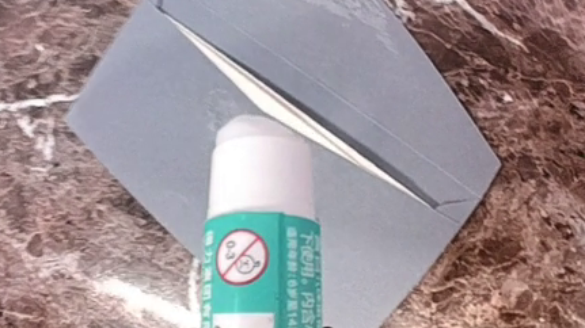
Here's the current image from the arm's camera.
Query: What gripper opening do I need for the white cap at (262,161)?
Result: 20 millimetres
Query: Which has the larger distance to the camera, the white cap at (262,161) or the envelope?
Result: the envelope
